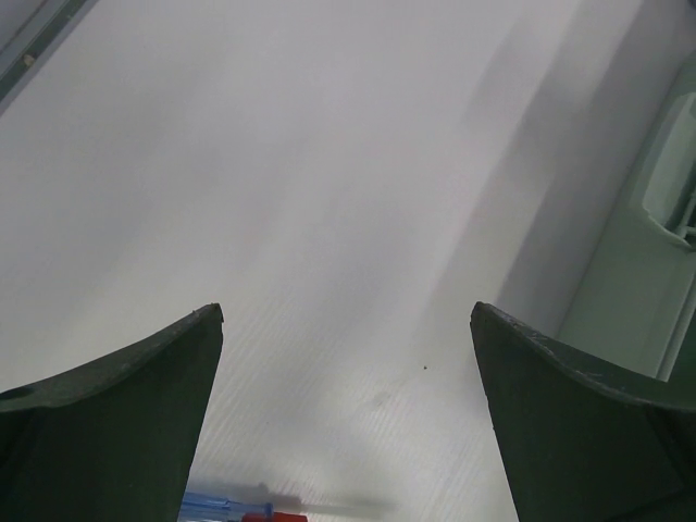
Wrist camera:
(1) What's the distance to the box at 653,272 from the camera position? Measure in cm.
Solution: 28.1 cm.
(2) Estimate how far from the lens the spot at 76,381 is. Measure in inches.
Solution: 3.3 in.
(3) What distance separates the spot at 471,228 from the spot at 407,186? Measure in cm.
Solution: 6.1 cm.
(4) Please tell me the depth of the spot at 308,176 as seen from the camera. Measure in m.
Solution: 0.297 m.
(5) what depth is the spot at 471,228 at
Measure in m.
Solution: 0.330 m.
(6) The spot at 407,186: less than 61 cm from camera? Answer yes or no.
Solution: Yes.
